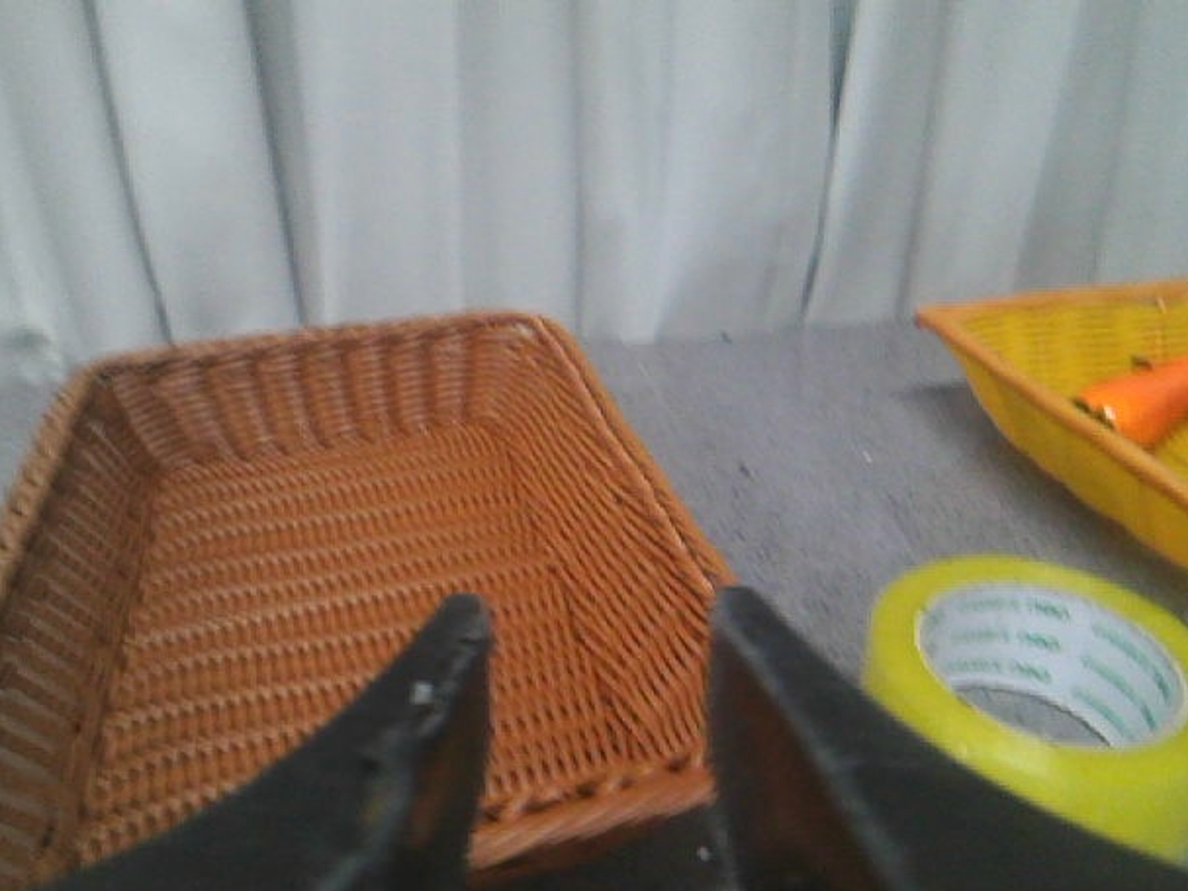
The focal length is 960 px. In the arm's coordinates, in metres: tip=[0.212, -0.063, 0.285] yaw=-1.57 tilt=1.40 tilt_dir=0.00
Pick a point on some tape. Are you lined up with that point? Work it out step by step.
Tape: at (1063, 637)
Spot straight below the gripper: below the image
Gap right in the image ≈ 0.179 m
Gap up in the image ≈ 0.181 m
Image right, in the arm's axes = (cos(yaw), sin(yaw)) = (cos(-1.57), sin(-1.57)) = (0.001, -1.000)
Image up, in the arm's axes = (-sin(yaw), cos(yaw)) = (1.000, 0.001)
Move = gap right * image right + gap up * image up = 0.179 * (0.001, -1.000) + 0.181 * (1.000, 0.001) = (0.181, -0.179) m
Goal = tip + move = (0.212, -0.063) + (0.181, -0.179) = (0.393, -0.242) m
Length of the move = sqrt(0.181^2 + (-0.179)^2) = 0.255 m
Lined up (within 0.02 m)? 0.255 >= 0.02, so no
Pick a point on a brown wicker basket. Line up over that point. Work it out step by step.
Brown wicker basket: at (241, 517)
Spot straight below the gripper: below the image
Gap right in the image ≈ -0.151 m
Gap up in the image ≈ 0.282 m
Image right, in the arm's axes = (cos(yaw), sin(yaw)) = (cos(-1.57), sin(-1.57)) = (0.001, -1.000)
Image up, in the arm's axes = (-sin(yaw), cos(yaw)) = (1.000, 0.001)
Move = gap right * image right + gap up * image up = -0.151 * (0.001, -1.000) + 0.282 * (1.000, 0.001) = (0.282, 0.151) m
Goal = tip + move = (0.212, -0.063) + (0.282, 0.151) = (0.494, 0.088) m
Length of the move = sqrt(0.282^2 + 0.151^2) = 0.320 m
Lined up to begin with (within 0.02 m)? 0.320 >= 0.02, so no
